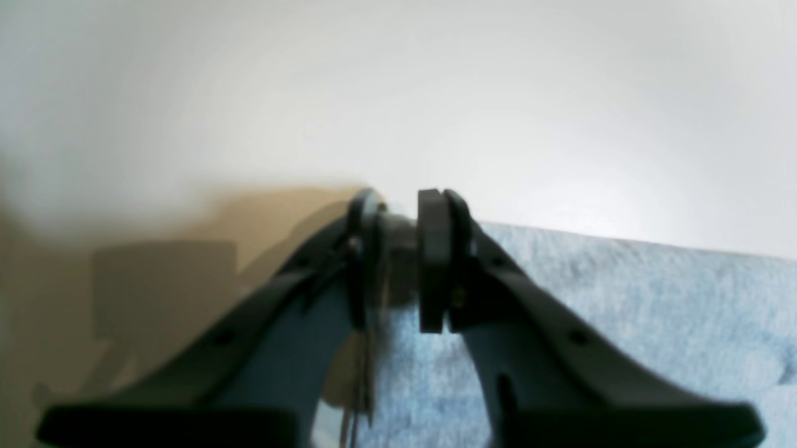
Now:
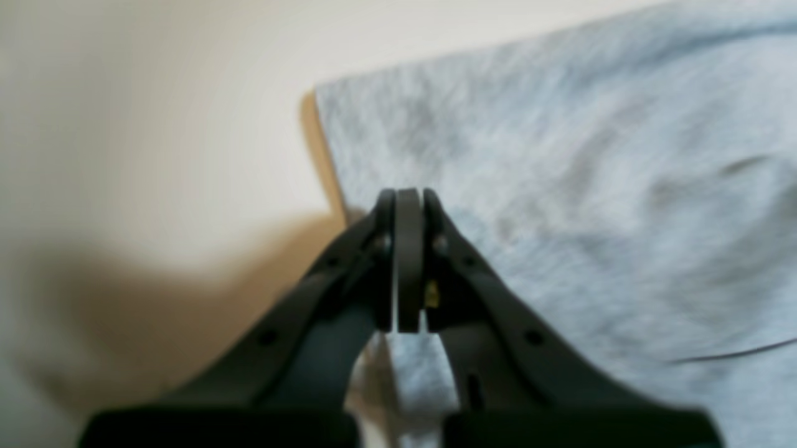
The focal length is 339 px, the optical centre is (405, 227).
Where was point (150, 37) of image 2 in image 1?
[152, 103]
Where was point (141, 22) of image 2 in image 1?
[143, 80]
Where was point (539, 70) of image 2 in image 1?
[568, 278]
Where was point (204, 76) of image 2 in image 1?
[214, 174]
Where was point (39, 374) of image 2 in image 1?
out of view
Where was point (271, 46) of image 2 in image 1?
[309, 170]
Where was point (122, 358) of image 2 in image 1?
out of view
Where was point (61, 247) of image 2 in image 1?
out of view
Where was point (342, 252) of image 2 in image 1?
on the gripper
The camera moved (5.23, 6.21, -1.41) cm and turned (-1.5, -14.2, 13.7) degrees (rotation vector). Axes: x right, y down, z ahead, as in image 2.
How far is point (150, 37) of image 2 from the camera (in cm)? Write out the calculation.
Match in image 1: (152, 103)
Lens distortion: small
Corrected for the turn = (152, 103) rotated by (1.5, 14.2, -13.7) degrees = (244, 157)
Parallax in y = 157 - 37 = 120 px
Pixels from centre = 157 - 227 = -70 px
Depth = (focal length · move down - pixels from centre · move ahead) / parallax = (339 · 6.21 - (-70) · (-1.41)) / 120 = (2105.19 - 98.7) / 120 = 2006.49 / 120 = 16.7 cm
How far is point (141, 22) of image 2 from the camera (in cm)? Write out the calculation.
Match in image 1: (143, 80)
Lens distortion: small
Corrected for the turn = (143, 80) rotated by (1.5, 14.2, -13.7) degrees = (233, 140)
Parallax in y = 140 - 22 = 118 px
Pixels from centre = 140 - 227 = -87 px
Depth = (focal length · move down - pixels from centre · move ahead) / parallax = (339 · 6.21 - (-87) · (-1.41)) / 118 = (2105.19 - 122.67) / 118 = 1982.52 / 118 = 16.8 cm
